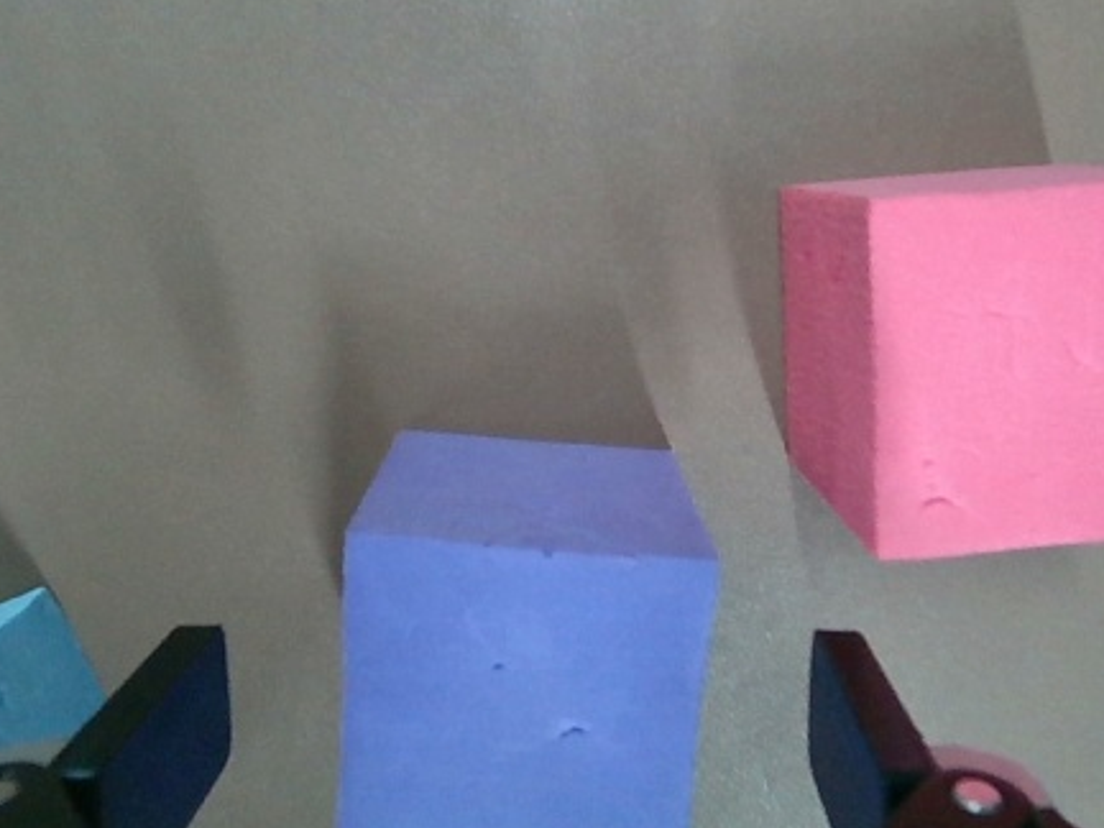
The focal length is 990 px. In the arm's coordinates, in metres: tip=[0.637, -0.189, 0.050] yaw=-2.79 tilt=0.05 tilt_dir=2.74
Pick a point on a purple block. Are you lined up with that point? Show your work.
Purple block: pixel (530, 581)
Going straight down, the gripper lands at: (518, 686)
Offset right in the image ~ 0.003 m
Offset up in the image ~ 0.020 m
Image right, in the arm's axes = (cos(yaw), sin(yaw)) = (cos(-2.79), sin(-2.79)) = (-0.939, -0.344)
Image up, in the arm's axes = (-sin(yaw), cos(yaw)) = (0.344, -0.939)
Move = offset right * image right + offset up * image up = 0.003 * (-0.939, -0.344) + 0.020 * (0.344, -0.939) = (0.004, -0.020) m
Target = tip + move = (0.637, -0.189) + (0.004, -0.020) = (0.641, -0.209) m
Length of the move = sqrt(0.004**2 + (-0.020)**2) = 0.02040 m
Lined up (within 0.02 m)? 0.02040 >= 0.02, so no
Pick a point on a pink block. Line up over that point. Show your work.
Pink block: pixel (1013, 338)
Going straight down, the gripper lands at: (518, 686)
Offset right in the image ~ 0.080 m
Offset up in the image ~ 0.057 m
Image right, in the arm's axes = (cos(yaw), sin(yaw)) = (cos(-2.79), sin(-2.79)) = (-0.939, -0.344)
Image up, in the arm's axes = (-sin(yaw), cos(yaw)) = (0.344, -0.939)
Move = offset right * image right + offset up * image up = 0.080 * (-0.939, -0.344) + 0.057 * (0.344, -0.939) = (-0.056, -0.081) m
Target = tip + move = (0.637, -0.189) + (-0.056, -0.081) = (0.581, -0.270) m
Length of the move = sqrt((-0.056)**2 + (-0.081)**2) = 0.098 m
Lined up to begin with (within 0.02 m)? 0.098 >= 0.02, so no
